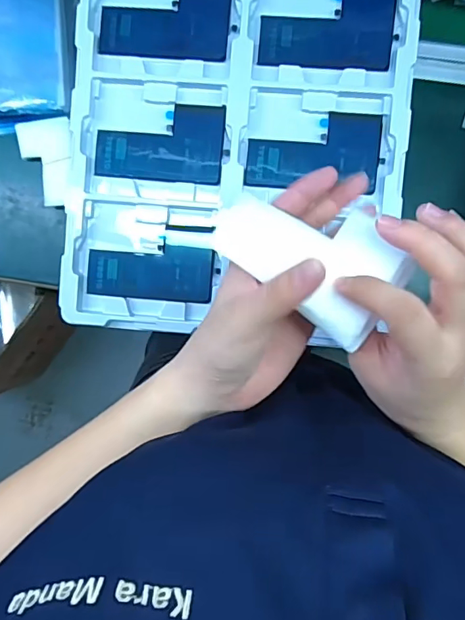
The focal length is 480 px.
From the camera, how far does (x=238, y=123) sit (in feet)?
1.308

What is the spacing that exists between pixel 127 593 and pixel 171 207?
30.4cm

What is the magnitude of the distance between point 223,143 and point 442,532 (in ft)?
1.054

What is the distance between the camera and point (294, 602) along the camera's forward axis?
17.2 centimetres

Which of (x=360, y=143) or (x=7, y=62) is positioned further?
(x=7, y=62)

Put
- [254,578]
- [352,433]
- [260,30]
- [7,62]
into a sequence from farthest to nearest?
[7,62] → [260,30] → [352,433] → [254,578]

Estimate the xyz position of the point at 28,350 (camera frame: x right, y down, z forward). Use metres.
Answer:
(-0.454, 0.089, 1.071)

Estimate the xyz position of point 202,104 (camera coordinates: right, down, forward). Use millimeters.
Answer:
(-25, -173, 403)

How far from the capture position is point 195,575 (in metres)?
0.178

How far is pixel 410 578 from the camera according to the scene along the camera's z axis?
0.180m

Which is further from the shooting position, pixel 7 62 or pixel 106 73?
pixel 7 62

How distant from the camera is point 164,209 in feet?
1.351

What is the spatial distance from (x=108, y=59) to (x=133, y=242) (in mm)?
155

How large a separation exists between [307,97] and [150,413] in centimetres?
28.5

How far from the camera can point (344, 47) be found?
15.55 inches

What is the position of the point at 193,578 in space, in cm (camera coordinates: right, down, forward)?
(-1.4, 9.7, 17.7)

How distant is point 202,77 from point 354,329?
0.262 metres

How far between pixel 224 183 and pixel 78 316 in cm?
17.1

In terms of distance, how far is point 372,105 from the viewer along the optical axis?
1.300 ft

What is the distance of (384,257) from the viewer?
268 mm

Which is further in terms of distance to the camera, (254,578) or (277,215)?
(277,215)

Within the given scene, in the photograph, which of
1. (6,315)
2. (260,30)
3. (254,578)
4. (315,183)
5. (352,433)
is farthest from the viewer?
(6,315)

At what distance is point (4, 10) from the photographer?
51.6 centimetres
